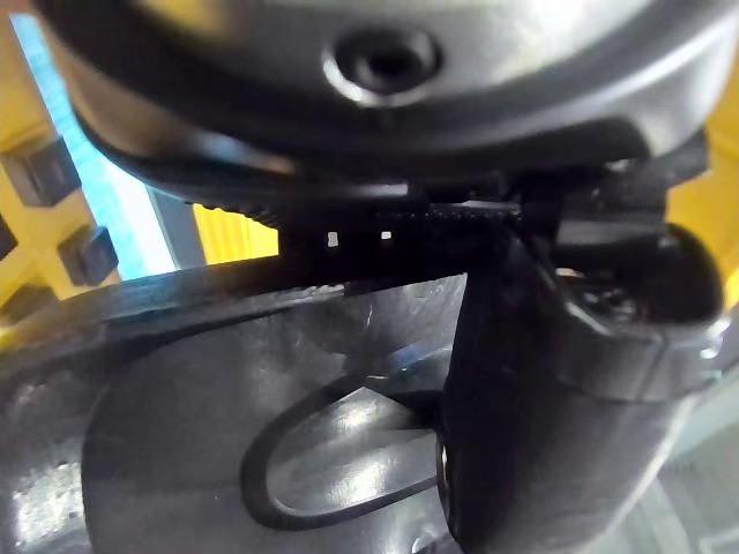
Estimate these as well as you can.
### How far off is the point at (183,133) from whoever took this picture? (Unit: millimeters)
47

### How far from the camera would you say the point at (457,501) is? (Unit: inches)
3.3

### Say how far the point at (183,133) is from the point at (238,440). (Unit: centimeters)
7.0

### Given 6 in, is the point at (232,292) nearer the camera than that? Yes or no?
yes

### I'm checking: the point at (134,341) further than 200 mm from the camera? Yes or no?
no

